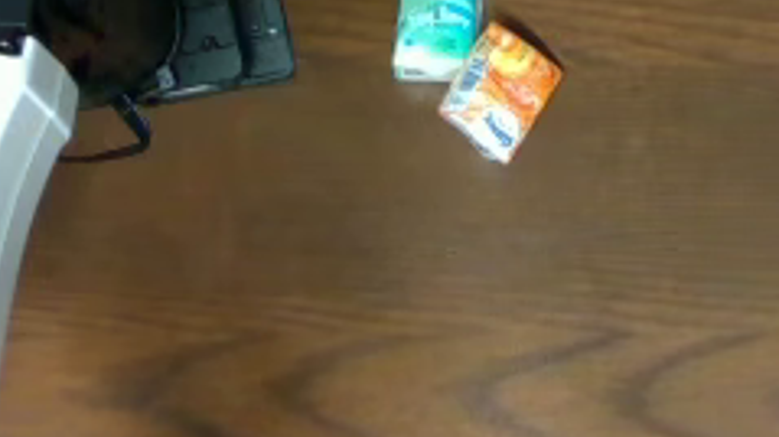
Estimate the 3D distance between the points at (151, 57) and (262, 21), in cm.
6.8
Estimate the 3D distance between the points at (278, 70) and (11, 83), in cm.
22.1
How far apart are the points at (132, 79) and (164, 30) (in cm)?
2.6
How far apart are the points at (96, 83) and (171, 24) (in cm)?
4.1
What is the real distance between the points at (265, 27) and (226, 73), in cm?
3.3
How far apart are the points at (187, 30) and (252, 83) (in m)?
0.038
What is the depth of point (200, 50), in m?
0.639
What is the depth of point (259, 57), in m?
0.660
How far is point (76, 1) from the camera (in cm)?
47.0
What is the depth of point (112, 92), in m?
0.636
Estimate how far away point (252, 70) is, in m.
0.660
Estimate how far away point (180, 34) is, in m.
0.636
